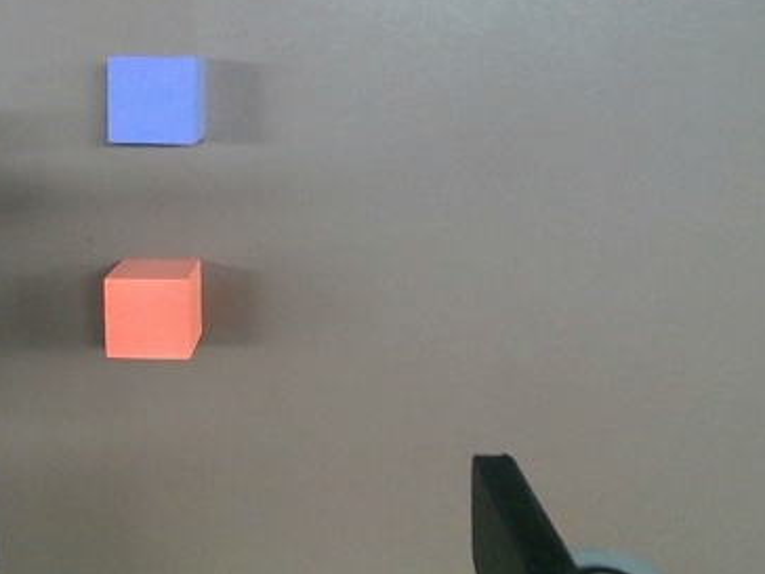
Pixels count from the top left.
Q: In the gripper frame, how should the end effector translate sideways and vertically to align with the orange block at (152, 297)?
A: 8.2 cm left, then 7.6 cm down.
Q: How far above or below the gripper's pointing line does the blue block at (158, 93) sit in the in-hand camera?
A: 7.0 cm up.
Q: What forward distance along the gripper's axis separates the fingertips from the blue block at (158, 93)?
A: 40.8 cm.
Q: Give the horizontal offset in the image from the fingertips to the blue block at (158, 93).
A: 7.3 cm left.
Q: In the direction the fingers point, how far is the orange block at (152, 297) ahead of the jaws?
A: 41.4 cm.
